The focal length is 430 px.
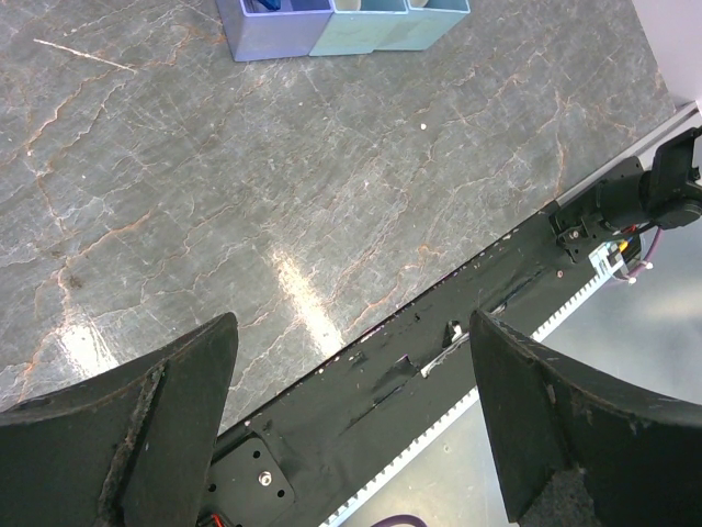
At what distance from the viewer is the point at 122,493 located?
7.6 centimetres

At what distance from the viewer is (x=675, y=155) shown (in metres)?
0.447

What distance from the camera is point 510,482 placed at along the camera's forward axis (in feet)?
0.353

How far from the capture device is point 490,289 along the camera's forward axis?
475 mm

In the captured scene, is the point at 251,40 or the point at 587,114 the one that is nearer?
the point at 251,40

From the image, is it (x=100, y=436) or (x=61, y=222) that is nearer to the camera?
(x=100, y=436)

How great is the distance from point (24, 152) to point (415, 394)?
1.257ft

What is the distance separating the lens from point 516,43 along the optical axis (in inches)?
20.86

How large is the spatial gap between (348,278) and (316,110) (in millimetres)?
163

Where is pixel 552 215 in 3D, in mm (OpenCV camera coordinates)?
(240, -61, 524)

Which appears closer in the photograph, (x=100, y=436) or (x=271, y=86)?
(x=100, y=436)

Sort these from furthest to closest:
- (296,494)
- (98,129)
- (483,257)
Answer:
(483,257), (296,494), (98,129)

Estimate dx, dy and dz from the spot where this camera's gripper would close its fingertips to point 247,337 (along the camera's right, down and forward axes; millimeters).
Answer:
(-91, 43, 214)

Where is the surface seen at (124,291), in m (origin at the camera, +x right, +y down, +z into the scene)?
(-0.179, 0.020, 0.328)

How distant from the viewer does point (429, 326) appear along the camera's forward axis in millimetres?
438

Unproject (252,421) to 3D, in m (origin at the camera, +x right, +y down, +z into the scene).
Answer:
(-0.087, 0.131, 0.358)

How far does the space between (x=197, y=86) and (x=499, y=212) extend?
1.115ft

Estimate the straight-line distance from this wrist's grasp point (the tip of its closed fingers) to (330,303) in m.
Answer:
0.250

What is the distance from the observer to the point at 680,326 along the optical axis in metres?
0.613

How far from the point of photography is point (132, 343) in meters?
0.327

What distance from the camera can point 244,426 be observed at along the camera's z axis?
0.355m

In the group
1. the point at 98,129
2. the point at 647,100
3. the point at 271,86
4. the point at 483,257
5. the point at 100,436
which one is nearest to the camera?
the point at 100,436

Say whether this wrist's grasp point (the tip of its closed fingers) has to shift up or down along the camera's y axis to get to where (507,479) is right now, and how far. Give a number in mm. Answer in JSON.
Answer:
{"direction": "down", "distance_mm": 36}

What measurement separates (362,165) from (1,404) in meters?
0.343

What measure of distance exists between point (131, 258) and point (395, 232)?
23.9 centimetres

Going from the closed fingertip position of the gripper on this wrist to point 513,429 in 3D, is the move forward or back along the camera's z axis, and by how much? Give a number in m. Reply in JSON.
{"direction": "back", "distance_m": 0.045}

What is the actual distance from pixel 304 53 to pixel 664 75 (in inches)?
24.75
